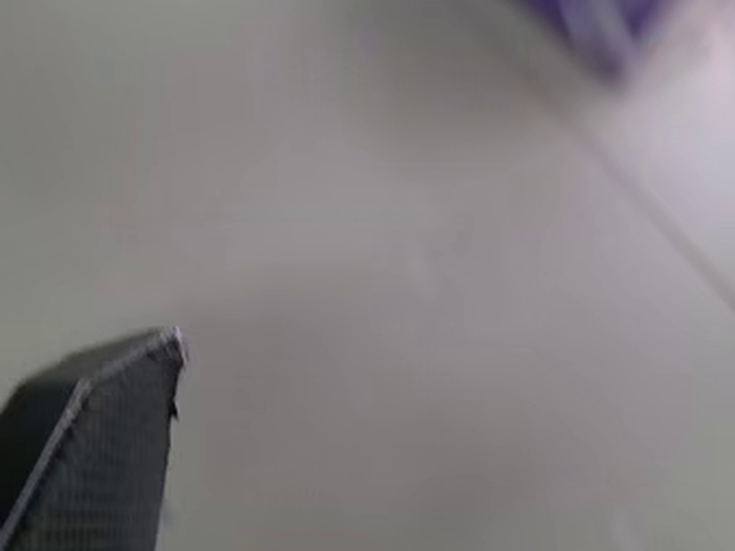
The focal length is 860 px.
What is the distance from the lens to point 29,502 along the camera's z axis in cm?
6.2

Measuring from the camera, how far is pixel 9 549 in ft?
0.19

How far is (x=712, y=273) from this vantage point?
0.29 m

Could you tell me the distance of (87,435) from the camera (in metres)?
0.07

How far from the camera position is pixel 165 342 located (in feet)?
0.30

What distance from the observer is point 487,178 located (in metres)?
0.29

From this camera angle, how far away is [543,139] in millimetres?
313

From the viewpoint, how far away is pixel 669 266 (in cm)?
29.0

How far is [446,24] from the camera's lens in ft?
1.11
